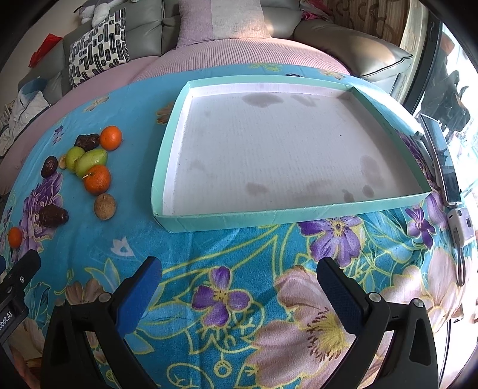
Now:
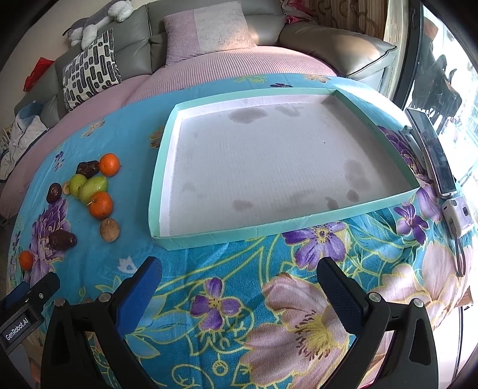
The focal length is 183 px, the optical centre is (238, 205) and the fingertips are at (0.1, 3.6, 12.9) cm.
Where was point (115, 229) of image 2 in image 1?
[111, 206]
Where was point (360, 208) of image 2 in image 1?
[375, 205]
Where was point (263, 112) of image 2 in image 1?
[279, 99]
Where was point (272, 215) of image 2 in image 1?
[288, 203]
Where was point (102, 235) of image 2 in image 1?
[96, 212]
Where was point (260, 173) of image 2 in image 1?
[276, 158]
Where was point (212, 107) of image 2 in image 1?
[226, 88]
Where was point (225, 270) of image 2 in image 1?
[234, 258]
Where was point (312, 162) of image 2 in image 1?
[329, 152]
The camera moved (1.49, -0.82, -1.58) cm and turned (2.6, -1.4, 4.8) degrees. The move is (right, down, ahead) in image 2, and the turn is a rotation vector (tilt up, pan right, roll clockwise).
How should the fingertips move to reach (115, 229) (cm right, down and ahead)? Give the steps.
Same point in image 1: (111, 206)
Lens distortion: too large to triangulate
Estimated depth ~ 16.7 cm
Right of the camera ~ -13.4 cm
Down from the camera ~ 2.6 cm
From the fingertips = (right, down, depth) - fingertips = (-13.4, 2.6, 16.7) - (0.1, 3.6, 12.9) = (-13.5, -1.0, 3.8) cm
Between the fingers? no
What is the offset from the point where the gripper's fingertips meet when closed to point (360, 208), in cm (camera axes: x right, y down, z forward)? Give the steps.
Same point in image 1: (375, 205)
Lens distortion: too large to triangulate
Estimated depth ~ 13.9 cm
Right of the camera ~ 11.0 cm
Down from the camera ~ 0.3 cm
From the fingertips = (right, down, depth) - fingertips = (11.0, 0.3, 13.9) - (0.1, 3.6, 12.9) = (10.9, -3.3, 1.0) cm
Between the fingers? no
